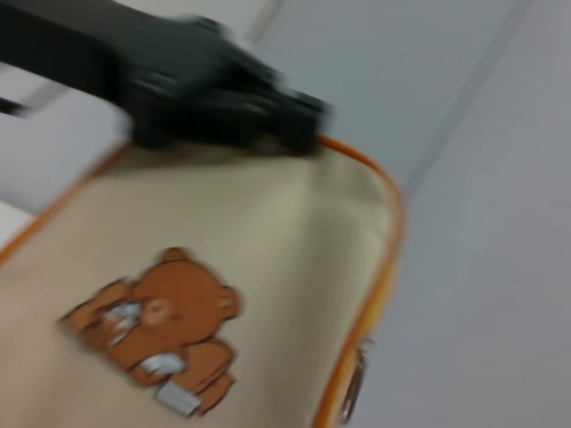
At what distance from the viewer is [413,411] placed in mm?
500

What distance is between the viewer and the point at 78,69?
20.3 centimetres

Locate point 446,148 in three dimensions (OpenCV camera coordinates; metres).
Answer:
(0.165, -0.071, 0.579)

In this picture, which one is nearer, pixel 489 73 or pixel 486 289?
pixel 486 289

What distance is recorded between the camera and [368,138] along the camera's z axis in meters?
0.647

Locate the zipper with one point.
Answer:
[379,276]

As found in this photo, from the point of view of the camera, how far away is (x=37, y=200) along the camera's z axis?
773 millimetres

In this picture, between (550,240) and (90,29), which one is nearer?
(90,29)

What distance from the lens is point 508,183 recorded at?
0.525 meters

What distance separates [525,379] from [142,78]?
409 mm

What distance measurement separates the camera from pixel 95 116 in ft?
2.518

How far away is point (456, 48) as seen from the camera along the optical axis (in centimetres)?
62.0

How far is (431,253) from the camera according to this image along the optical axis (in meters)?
0.545

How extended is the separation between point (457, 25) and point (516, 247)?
0.283 metres

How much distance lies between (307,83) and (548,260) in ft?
1.343

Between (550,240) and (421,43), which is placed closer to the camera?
(550,240)

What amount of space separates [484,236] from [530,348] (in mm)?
110

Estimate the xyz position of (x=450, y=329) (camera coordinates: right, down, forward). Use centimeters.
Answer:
(14.8, 10.7, 50.7)
